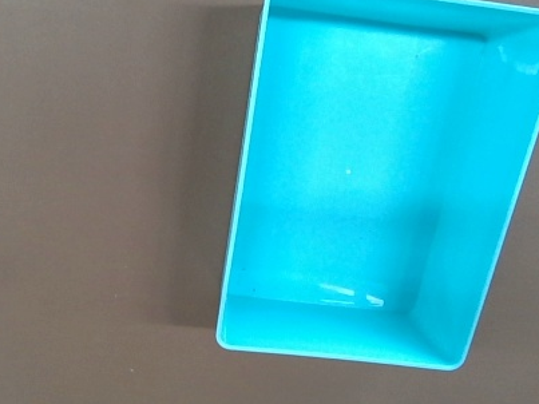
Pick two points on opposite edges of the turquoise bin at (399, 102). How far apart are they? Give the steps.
Real size ≈ 24.8 cm
Edges: (242, 158), (517, 197)
Size in pixels = √((517 − 242)² + (197 − 158)²) = 278 px
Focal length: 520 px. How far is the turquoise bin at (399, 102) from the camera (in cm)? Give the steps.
Depth = focal length × real size ÷ size in pixels = 520 × 24.8 ÷ 278 = 46.4 cm
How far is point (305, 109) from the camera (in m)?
0.516
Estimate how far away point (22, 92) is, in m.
0.507
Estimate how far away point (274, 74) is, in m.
0.506
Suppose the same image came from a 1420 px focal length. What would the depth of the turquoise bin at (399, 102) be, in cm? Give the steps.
Depth = focal length × real size ÷ size in pixels = 1420 × 24.8 ÷ 278 = 126.7 cm
